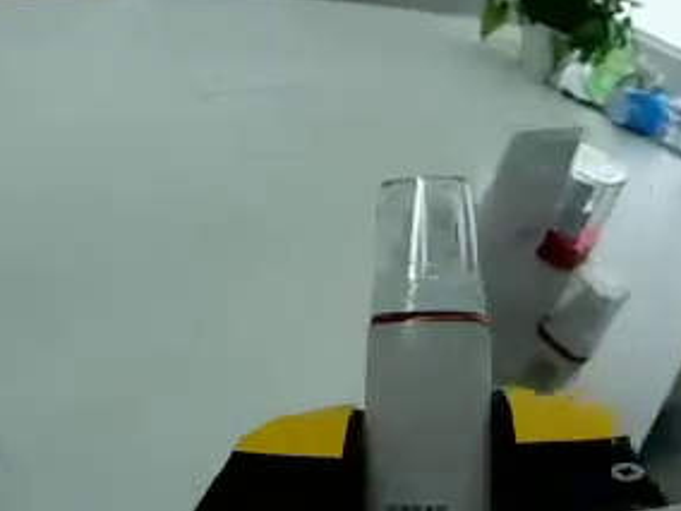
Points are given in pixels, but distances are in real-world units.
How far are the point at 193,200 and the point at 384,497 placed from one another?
0.35 meters

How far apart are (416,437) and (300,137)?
1.570 ft

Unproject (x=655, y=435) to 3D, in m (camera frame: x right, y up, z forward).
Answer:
(0.222, -0.145, 0.307)

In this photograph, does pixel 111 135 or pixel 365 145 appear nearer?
pixel 111 135

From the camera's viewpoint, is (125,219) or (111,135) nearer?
(125,219)

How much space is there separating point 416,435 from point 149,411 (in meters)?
0.20

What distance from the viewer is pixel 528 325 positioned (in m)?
0.23

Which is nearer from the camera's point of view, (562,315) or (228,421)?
(562,315)

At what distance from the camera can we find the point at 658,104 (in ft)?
2.81

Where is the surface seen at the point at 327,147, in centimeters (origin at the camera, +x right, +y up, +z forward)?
(-1.5, 11.6, 54.3)

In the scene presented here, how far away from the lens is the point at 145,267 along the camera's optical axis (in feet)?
1.09

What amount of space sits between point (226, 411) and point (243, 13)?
0.92 metres

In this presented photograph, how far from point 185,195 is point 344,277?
0.494ft

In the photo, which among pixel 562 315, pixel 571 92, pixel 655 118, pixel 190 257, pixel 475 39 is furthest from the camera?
pixel 475 39

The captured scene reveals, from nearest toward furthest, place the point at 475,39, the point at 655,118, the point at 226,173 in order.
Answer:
the point at 226,173 < the point at 655,118 < the point at 475,39

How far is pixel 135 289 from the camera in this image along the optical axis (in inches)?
12.42

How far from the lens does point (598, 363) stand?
1.126 feet

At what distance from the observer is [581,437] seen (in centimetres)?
8.4

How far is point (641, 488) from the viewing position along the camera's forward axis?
66 millimetres

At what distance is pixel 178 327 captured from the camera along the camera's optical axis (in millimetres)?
301

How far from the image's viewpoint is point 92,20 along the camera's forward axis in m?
0.73

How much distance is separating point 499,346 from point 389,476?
149mm

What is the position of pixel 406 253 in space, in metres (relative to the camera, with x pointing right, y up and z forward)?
(0.016, 0.001, 0.125)
